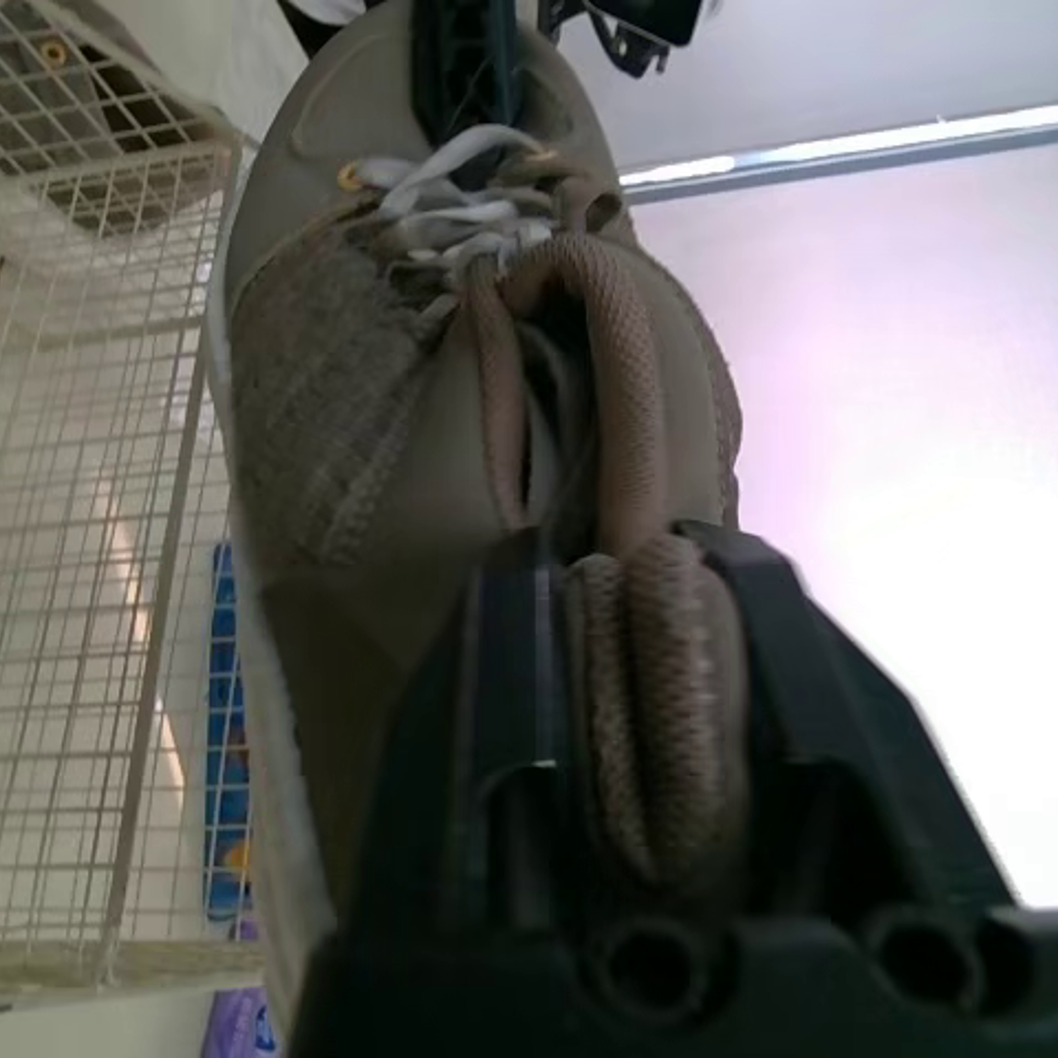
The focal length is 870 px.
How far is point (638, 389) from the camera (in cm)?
9.6
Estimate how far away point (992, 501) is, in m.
0.808
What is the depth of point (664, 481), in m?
0.094
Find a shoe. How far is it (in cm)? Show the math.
Location: (463, 369)
Endpoints: (236, 521), (735, 483)
Size in the image = √((735 − 236)² + (521 − 483)²) = 500 px
Physical size ≈ 6.7 cm
Distance from the camera = focal length × physical size ÷ size in the image = 870 × 6.7 ÷ 500 = 11.7 cm
